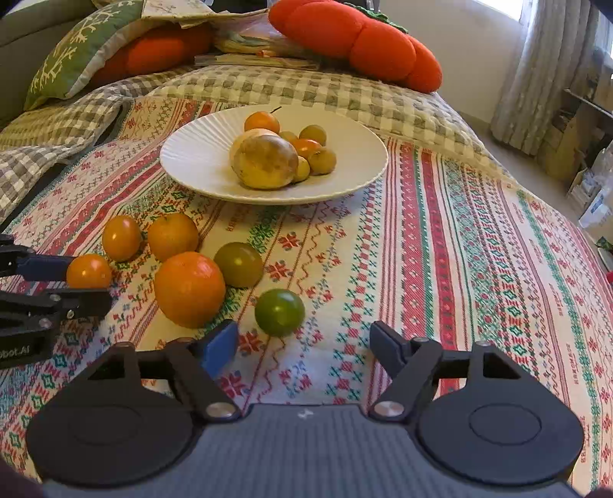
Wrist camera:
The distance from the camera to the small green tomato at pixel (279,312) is 0.150 metres.
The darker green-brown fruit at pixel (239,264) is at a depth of 0.172 metres.
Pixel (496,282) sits 0.208 metres from the camera.
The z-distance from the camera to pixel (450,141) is 0.329 metres.
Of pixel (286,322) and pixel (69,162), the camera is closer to pixel (286,322).
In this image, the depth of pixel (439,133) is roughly 0.330 metres.
